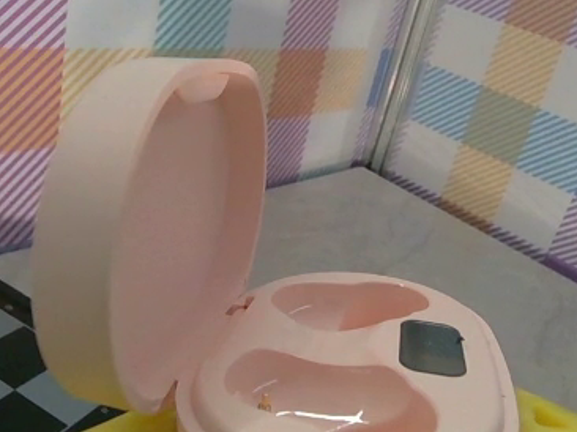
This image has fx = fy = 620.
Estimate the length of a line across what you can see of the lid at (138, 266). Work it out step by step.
Real span ≈ 3.7 cm
Opposite edges: (111, 404), (180, 60)
Span in the image = √((180 - 111)² + (404 - 60)²) = 351 px
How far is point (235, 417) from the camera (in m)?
0.063
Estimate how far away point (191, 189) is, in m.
0.088
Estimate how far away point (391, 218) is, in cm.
77.6
